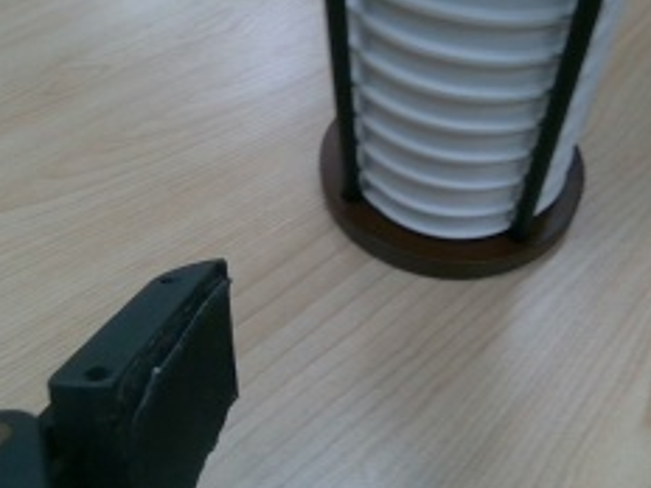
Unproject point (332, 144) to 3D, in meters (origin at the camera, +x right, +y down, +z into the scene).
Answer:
(0.003, -0.041, 0.253)

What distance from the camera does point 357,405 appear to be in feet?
0.642

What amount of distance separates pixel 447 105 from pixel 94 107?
183 mm

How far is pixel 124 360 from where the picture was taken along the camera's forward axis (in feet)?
0.230

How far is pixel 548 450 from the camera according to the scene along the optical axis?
182 millimetres

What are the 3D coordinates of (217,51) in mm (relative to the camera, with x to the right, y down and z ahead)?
(-53, -96, 313)

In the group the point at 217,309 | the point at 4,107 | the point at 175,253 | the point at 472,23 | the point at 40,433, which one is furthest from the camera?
the point at 4,107

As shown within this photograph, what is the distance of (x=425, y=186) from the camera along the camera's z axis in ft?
0.664

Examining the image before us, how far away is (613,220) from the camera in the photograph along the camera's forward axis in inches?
9.29

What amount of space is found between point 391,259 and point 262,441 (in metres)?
0.080

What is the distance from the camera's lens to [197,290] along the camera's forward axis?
89mm

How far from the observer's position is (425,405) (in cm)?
19.4

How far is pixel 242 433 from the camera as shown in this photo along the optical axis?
193 mm

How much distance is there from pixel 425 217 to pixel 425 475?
0.087m

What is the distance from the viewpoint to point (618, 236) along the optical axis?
0.757 feet

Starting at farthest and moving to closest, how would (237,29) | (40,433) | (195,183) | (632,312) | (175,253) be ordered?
1. (237,29)
2. (195,183)
3. (175,253)
4. (632,312)
5. (40,433)

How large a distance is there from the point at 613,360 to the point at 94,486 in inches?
7.10

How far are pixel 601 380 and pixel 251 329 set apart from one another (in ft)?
0.397

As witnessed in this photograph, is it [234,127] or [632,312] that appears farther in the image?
[234,127]

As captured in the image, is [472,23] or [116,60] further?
[116,60]

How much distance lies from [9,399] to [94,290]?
45mm

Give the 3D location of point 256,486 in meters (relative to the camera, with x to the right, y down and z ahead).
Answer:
(-0.020, 0.073, 0.183)
